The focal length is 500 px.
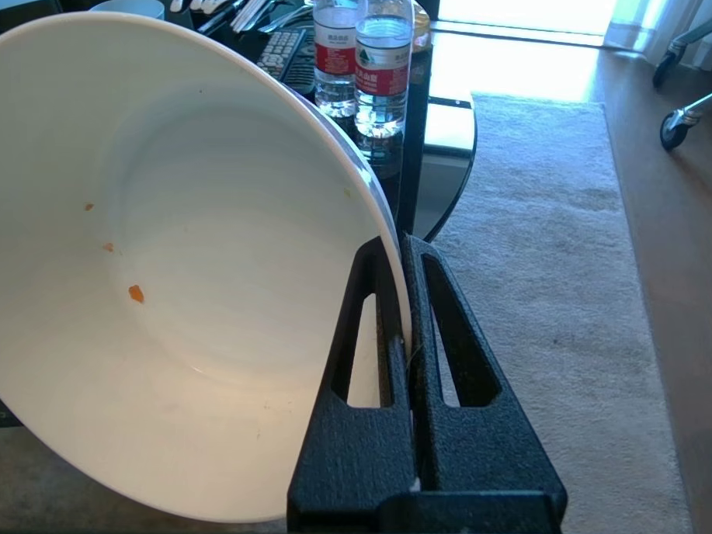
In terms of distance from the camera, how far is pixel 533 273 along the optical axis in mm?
1069

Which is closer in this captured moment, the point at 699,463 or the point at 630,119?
the point at 699,463

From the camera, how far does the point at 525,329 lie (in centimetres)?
97.0

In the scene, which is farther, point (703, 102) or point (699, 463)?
point (703, 102)

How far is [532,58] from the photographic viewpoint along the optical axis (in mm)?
1743

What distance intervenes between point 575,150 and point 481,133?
0.262 m

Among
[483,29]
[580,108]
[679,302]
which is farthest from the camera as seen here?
[483,29]

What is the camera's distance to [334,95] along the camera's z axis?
2.091 feet

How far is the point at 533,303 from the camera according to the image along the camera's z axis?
1.013 meters

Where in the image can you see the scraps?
(136,293)

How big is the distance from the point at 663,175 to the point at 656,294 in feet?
1.473

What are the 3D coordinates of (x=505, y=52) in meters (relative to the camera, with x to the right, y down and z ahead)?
(0.533, -0.768, 1.779)

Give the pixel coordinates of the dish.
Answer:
[154,261]

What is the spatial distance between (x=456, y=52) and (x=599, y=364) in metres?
1.271

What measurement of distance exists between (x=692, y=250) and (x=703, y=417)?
1.442 ft

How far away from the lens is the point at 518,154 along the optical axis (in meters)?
1.363

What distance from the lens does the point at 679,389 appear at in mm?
888

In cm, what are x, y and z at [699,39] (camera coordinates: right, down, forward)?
(103.8, -68.7, 149.4)

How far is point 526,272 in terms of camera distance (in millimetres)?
1069
